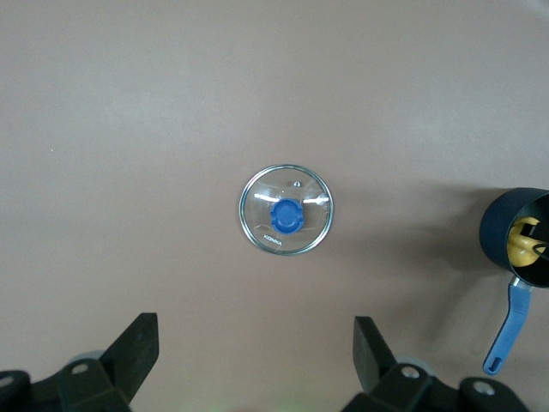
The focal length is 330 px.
The breadth of the blue knob seen at (286, 212) is about fifty-two millimetres.
The range from the camera to the blue knob seen at (286, 212) is five hundred fifty-eight millimetres.
